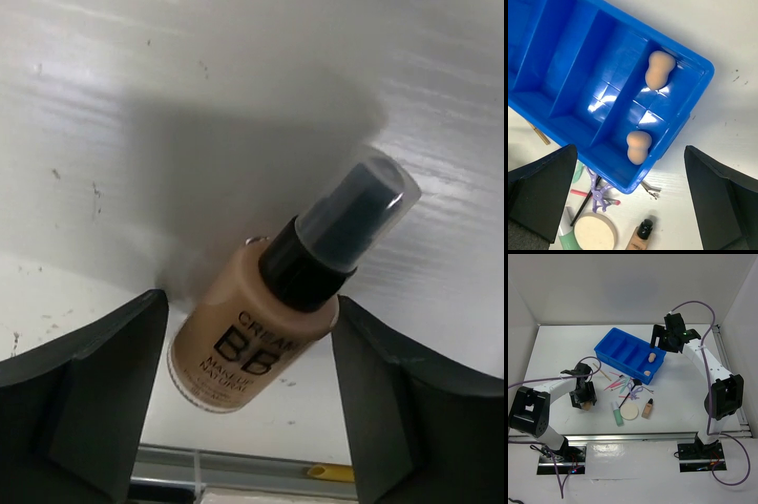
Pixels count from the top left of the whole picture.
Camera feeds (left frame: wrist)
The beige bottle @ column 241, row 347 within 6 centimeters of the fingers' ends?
yes

